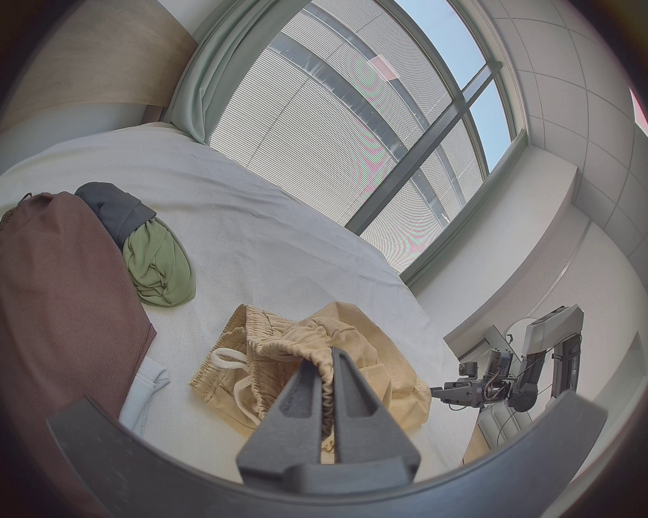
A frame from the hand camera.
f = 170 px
Where along the depth axis is pixel (330, 226), counting from the camera? I need it in millimetres. Number only.
Answer:
1120
what depth is pixel (263, 128) at
I need it in millimetres. Number only.
Answer:
872
From pixel (330, 226), how far is pixel (263, 128)? I need it in millimetres. Number only.
Answer:
753
Range to pixel (348, 147)? I need it in millimetres. Number only.
Answer:
1131
Distance, pixel (348, 147) to pixel (440, 139)? I need it in millimetres. Number only.
Answer:
814
Straight-line distance, pixel (401, 295) to pixel (468, 199)? I need it in millimetres. Number only.
Answer:
1705
